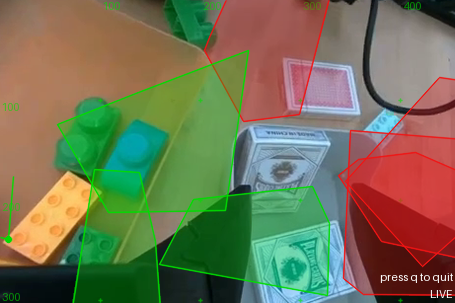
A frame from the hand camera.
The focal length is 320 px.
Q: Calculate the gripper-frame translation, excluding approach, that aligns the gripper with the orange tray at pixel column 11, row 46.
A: left 247 mm; up 36 mm
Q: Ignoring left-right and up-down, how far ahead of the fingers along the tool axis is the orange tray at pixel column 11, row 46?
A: 202 mm
